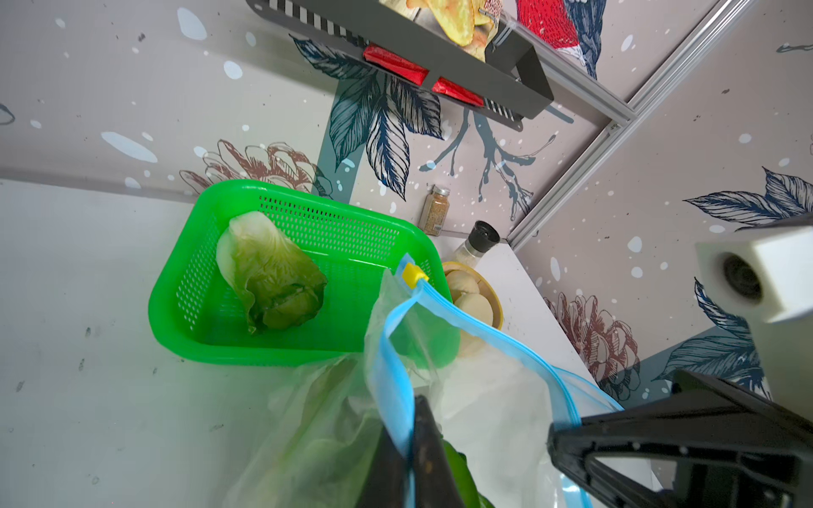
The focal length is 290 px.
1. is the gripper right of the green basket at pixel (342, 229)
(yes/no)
yes
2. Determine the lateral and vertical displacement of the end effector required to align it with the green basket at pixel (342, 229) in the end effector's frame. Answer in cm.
left by 11.1 cm, down by 11.5 cm
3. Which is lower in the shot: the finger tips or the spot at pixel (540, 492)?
the spot at pixel (540, 492)
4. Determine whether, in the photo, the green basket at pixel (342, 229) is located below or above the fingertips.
above
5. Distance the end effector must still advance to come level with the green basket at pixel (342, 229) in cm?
about 41.0 cm
